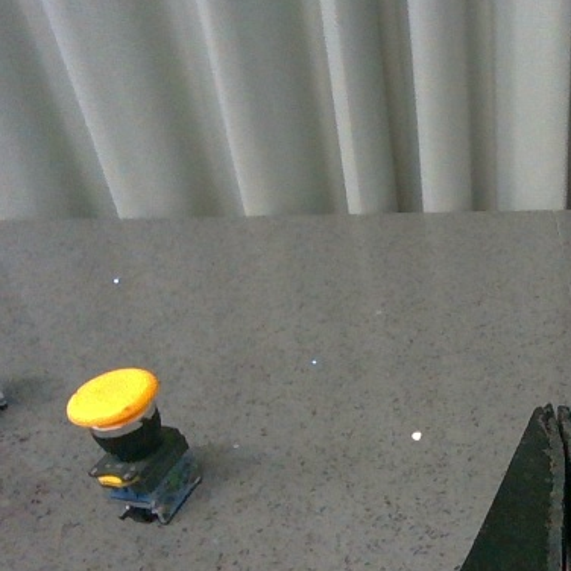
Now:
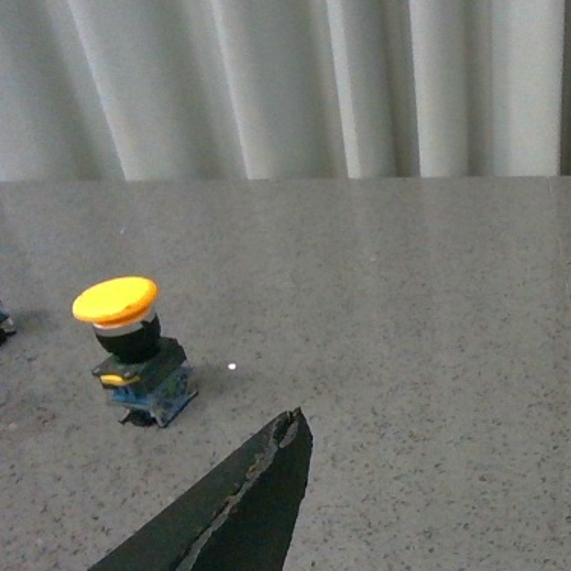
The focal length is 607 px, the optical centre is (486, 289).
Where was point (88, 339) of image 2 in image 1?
hidden
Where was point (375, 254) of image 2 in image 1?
[381, 306]
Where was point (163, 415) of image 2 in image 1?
[165, 510]
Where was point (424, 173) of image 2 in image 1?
[427, 208]
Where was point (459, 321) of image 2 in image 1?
[471, 388]
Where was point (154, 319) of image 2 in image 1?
[154, 414]
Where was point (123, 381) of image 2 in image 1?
[123, 483]
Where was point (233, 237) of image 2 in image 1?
[232, 286]
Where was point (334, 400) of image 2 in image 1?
[345, 487]
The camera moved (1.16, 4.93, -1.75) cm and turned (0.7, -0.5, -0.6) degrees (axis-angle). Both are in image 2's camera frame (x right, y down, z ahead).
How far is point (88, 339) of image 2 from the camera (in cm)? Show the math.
In image 1: hidden, so can't triangulate
Estimated depth ≈ 41.3 cm
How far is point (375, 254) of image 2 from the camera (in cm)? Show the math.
In image 1: (381, 306)
Lens distortion: small
With the camera's turn undone = (381, 306) rotated by (-0.7, 0.5, 0.6) degrees = (386, 312)
Parallax in y = 312 − 254 = 58 px
Pixels from centre = 312 − 289 = 23 px
Depth = (focal length × move down − pixels from centre × move ahead) / parallax = (607 × 4.93 − 23 × (-1.75)) / 58 = (2992.51 − (-40.25)) / 58 = 3032.76 / 58 = 52.3 cm
